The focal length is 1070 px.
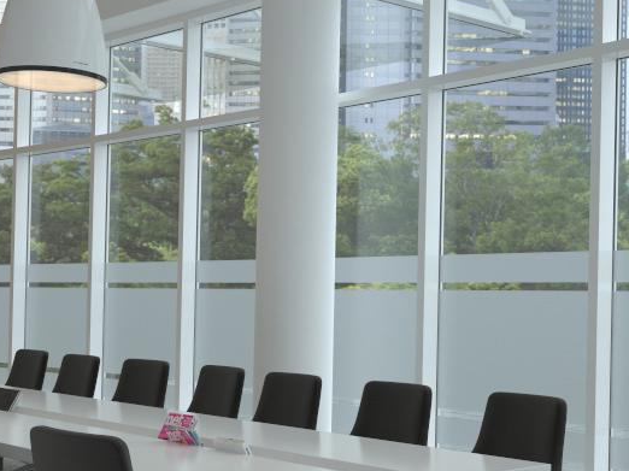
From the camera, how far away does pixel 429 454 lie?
15.0 ft

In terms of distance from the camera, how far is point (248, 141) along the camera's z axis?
1035 centimetres

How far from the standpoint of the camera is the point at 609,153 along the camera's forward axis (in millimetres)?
7348

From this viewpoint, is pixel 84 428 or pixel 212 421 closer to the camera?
pixel 84 428

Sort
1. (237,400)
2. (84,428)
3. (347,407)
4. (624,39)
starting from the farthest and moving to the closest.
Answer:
1. (347,407)
2. (624,39)
3. (237,400)
4. (84,428)

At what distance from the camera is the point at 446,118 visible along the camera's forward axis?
8.57 meters

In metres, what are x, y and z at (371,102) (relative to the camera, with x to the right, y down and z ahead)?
(0.49, -1.13, 9.19)

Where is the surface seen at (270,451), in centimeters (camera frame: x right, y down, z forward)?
(-19, 95, 466)

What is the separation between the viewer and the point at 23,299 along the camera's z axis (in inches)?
510

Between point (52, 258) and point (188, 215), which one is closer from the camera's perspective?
point (188, 215)

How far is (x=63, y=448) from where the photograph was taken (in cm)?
327

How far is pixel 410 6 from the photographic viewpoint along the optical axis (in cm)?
894

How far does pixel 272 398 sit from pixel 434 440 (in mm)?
2506

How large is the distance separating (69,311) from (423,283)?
541 centimetres

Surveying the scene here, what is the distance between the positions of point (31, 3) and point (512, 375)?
4566mm

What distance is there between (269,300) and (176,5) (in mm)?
3572

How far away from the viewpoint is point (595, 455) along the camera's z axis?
23.5ft

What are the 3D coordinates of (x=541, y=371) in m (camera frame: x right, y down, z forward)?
(1.65, 0.99, 7.72)

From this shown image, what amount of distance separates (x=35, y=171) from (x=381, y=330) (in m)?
5.85

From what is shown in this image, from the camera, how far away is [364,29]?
932 centimetres

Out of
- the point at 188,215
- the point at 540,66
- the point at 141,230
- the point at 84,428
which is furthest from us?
the point at 141,230

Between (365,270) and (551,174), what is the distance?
2.00 metres

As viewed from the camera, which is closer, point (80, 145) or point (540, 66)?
point (540, 66)
